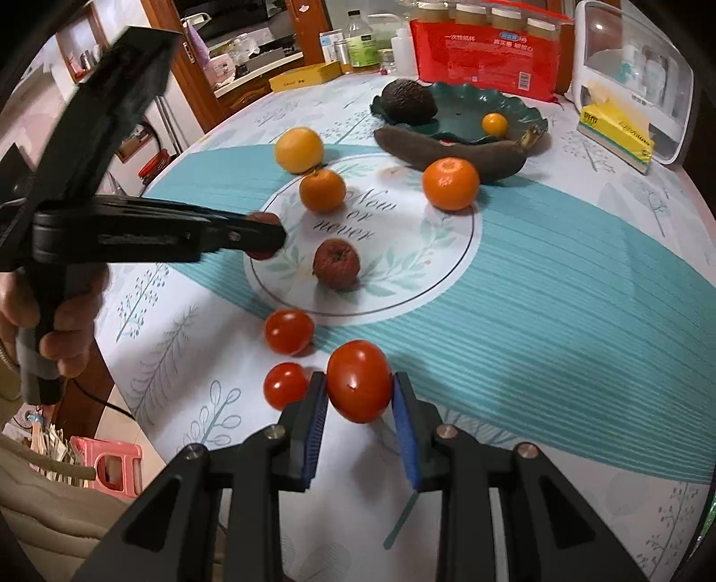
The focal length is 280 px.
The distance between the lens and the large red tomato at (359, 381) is 110mm.
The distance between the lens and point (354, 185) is 238mm.
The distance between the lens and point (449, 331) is 154mm.
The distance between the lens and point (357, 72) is 514mm.
